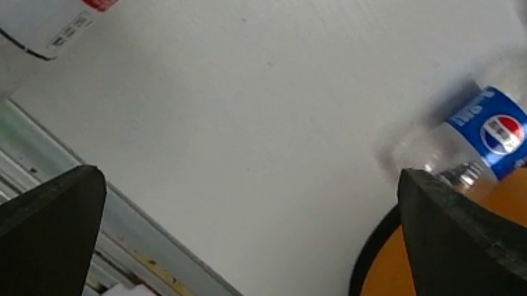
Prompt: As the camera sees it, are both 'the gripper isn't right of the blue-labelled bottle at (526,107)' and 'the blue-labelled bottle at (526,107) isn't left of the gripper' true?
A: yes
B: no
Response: A: yes

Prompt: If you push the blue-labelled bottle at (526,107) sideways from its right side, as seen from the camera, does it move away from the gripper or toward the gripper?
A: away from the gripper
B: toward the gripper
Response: B: toward the gripper

